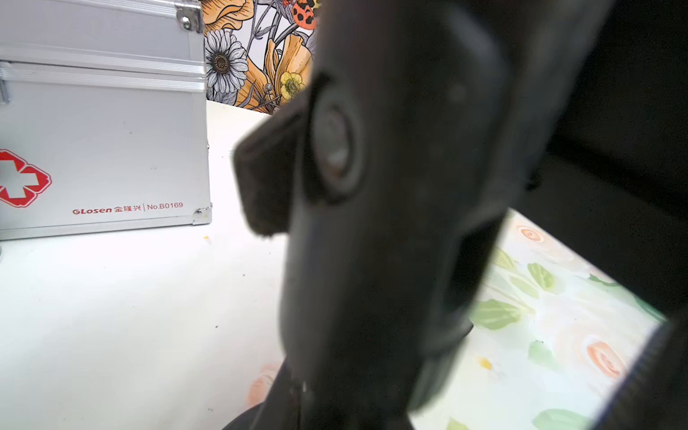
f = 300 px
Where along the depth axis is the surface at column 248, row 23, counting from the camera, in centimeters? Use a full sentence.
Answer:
The surface at column 248, row 23 lies at roughly 58.4 centimeters from the camera.
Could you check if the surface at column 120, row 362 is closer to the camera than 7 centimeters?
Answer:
No
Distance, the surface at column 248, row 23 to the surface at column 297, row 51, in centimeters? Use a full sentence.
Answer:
The actual distance between the surface at column 248, row 23 and the surface at column 297, row 51 is close to 11.5 centimeters.
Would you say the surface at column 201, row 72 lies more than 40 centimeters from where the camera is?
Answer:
No
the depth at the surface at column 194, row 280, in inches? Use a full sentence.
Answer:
Along the camera's viewing axis, the surface at column 194, row 280 is 8.7 inches out.
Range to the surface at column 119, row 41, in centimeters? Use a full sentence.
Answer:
The camera is separated from the surface at column 119, row 41 by 18.2 centimeters.
